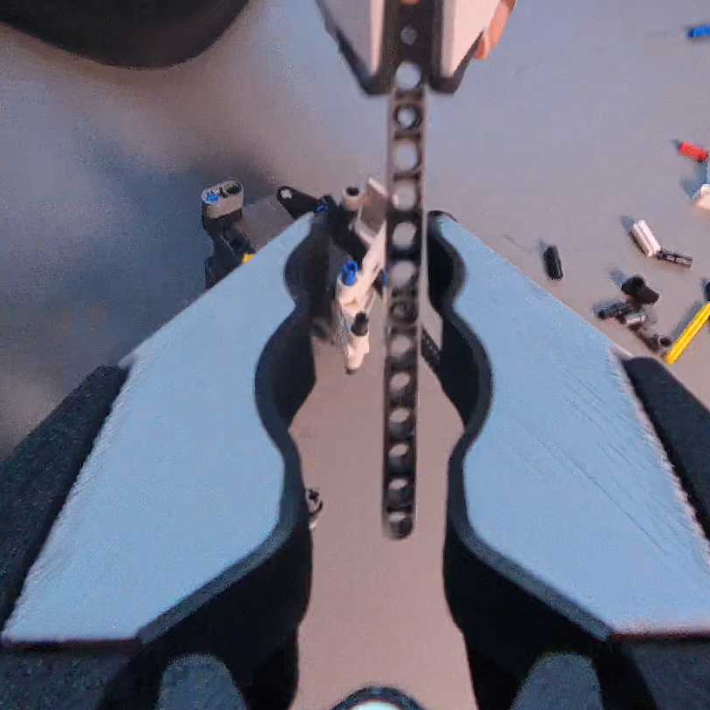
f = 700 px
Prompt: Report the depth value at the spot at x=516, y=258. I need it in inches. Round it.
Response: About 13in.

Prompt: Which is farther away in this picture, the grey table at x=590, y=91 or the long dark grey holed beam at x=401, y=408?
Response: The grey table.

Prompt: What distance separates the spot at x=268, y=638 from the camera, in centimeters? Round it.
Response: About 8cm.

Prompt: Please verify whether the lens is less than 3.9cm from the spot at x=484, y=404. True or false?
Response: False.

